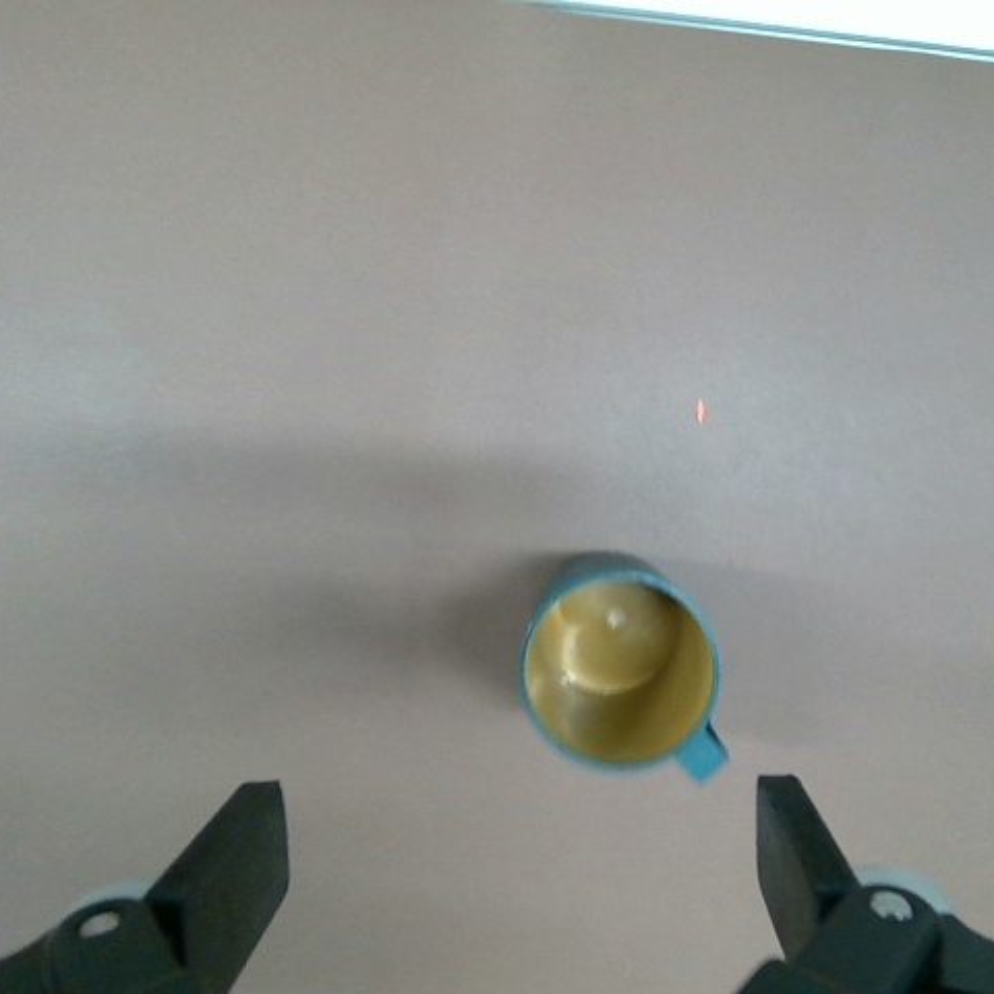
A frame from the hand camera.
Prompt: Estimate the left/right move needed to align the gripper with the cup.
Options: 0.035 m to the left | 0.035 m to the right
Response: 0.035 m to the right

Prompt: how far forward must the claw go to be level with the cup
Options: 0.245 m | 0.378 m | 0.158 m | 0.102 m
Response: 0.245 m

